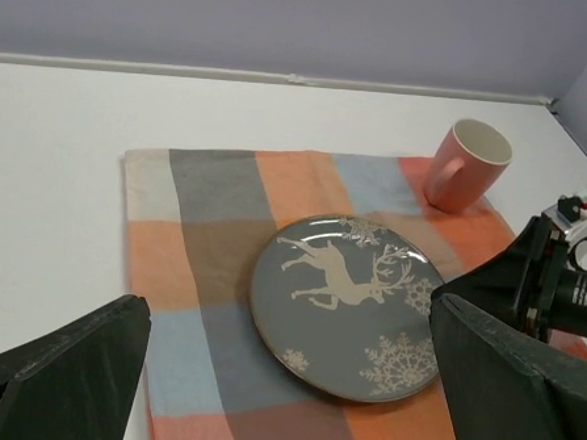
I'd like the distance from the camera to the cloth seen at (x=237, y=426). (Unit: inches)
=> 16 in
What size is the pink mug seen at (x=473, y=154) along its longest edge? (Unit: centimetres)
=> 12 cm
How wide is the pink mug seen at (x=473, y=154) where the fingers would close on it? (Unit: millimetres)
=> 75 mm
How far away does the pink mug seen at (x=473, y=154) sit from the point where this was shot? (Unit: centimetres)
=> 57 cm
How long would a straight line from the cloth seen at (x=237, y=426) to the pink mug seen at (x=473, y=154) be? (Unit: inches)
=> 15 in
